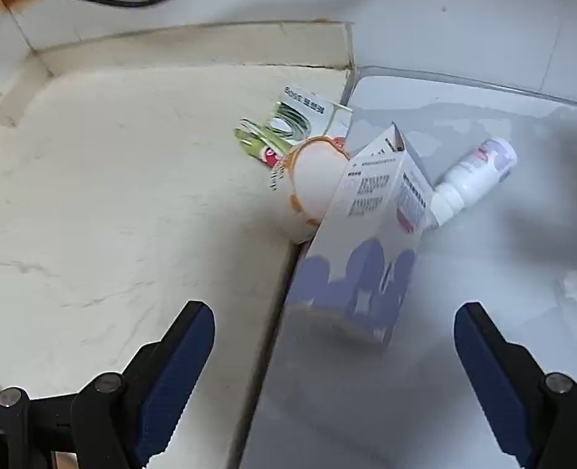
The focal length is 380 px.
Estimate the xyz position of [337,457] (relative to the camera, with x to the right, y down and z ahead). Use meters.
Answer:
(0.022, 0.120, 0.178)

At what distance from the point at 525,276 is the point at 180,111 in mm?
306

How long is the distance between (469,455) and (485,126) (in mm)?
222

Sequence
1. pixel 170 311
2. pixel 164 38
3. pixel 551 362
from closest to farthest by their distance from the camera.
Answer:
pixel 551 362 < pixel 170 311 < pixel 164 38

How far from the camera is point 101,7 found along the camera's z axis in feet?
1.044

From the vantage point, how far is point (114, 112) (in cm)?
35.0

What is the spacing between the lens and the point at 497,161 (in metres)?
0.210

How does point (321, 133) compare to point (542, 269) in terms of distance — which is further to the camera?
point (321, 133)

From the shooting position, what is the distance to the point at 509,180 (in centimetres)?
22.2

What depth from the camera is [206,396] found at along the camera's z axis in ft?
0.682

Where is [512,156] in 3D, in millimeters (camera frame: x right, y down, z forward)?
(145, -49, 212)

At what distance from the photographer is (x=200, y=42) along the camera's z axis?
1.080 ft

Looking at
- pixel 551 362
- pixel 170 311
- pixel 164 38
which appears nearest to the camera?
pixel 551 362

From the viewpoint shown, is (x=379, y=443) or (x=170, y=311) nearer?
(x=379, y=443)

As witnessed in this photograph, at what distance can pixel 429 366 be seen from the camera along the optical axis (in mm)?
188

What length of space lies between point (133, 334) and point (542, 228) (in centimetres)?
27.7

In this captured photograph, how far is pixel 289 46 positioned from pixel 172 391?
0.973 ft

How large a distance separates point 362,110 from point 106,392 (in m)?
0.255

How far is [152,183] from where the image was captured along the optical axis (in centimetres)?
28.9

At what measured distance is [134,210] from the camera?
28.0cm

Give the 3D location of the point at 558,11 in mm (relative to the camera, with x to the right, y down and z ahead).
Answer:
(179, -149, 174)

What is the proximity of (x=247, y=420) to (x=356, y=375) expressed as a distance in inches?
2.67

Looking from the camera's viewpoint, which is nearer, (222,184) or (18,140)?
(222,184)
